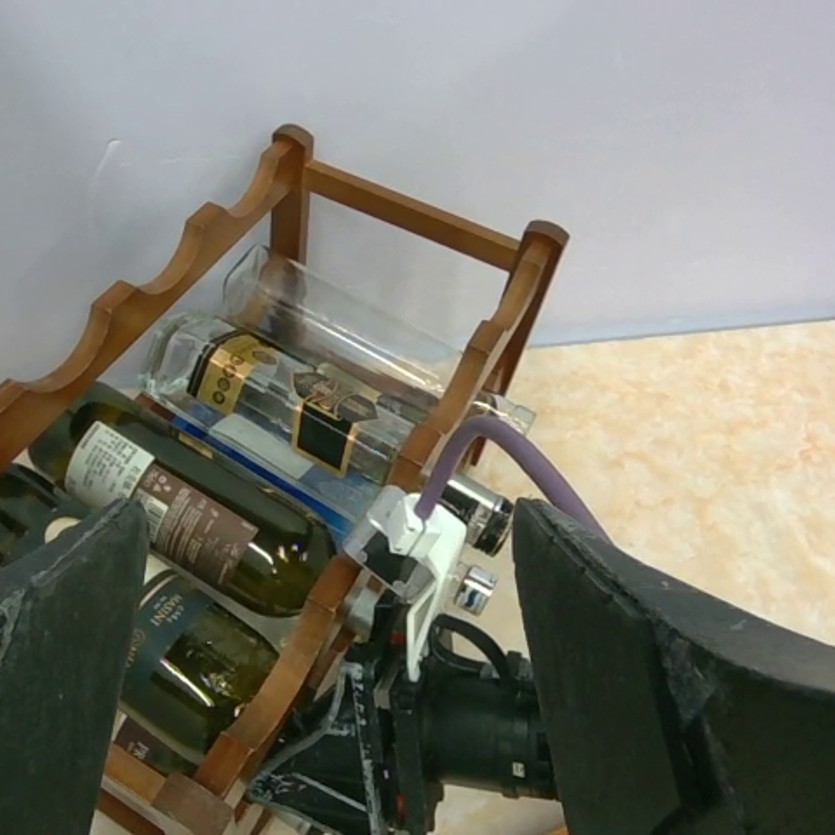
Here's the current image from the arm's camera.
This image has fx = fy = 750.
If objects are stored in an array ordered by image column, with index 0 at the left, which gets the last index: the brown label at pixel (x=204, y=534) or the dark bottle at pixel (x=20, y=500)?
The brown label.
Which vertical edge of the frame is the closest one to the white label at pixel (x=106, y=465), right or left?
Left.
If this photo were printed on clear film and viewed from the front, would the brown label at pixel (x=204, y=534) be on the right or left of the dark bottle at pixel (x=20, y=500)?
Right.
Would swinging the camera right bring the white label at pixel (x=106, y=465) closer to the middle of the image?
No.
